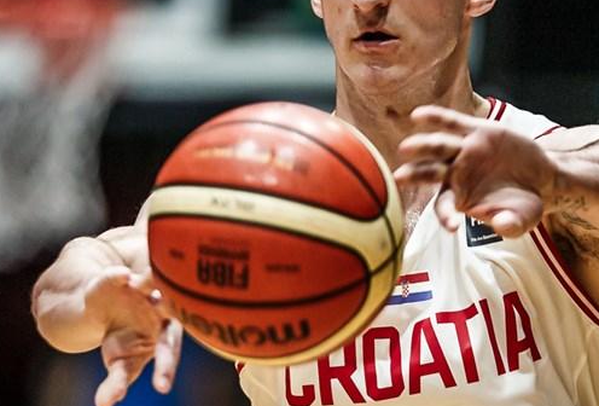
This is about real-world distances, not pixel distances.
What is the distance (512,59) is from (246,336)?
1267 cm

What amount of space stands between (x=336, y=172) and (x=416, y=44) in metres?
1.08

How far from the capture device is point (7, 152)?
1517cm

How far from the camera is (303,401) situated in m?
6.12

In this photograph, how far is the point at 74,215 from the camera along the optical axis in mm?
16224

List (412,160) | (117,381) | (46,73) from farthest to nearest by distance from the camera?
(46,73), (117,381), (412,160)

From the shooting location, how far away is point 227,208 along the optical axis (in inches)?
205

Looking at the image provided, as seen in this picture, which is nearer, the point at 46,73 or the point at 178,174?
the point at 178,174

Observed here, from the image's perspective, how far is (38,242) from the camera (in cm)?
2083

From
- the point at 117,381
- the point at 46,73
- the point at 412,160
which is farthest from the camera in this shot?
the point at 46,73

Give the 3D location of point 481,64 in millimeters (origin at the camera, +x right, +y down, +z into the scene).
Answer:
(843, -641, 13745)

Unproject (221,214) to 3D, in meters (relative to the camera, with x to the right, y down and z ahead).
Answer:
(-0.14, 0.02, 5.21)

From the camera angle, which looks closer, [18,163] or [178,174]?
[178,174]

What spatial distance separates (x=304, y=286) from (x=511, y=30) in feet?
32.3

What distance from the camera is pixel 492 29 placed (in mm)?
14048

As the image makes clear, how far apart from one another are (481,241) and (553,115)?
39.1 feet

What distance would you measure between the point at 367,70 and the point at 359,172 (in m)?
1.03

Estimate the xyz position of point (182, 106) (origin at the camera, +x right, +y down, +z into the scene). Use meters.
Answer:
(-0.58, -0.48, 14.84)

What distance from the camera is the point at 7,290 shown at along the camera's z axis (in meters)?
24.3

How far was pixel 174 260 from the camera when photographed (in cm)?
532

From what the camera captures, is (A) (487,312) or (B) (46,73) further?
(B) (46,73)

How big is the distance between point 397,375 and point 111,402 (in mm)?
591

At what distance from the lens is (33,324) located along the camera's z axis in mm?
23617
